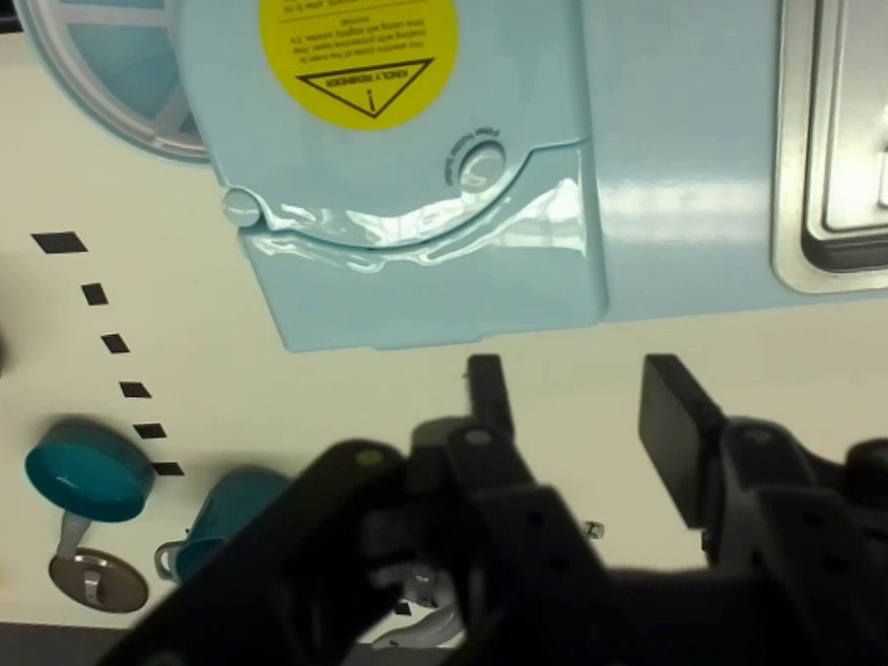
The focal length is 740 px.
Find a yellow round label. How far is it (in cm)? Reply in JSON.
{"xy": [358, 8], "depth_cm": 23.6}
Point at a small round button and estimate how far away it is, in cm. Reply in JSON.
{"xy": [484, 160], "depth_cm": 25.9}
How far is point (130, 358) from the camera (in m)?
0.637
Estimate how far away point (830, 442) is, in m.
0.544
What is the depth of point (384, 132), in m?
0.259
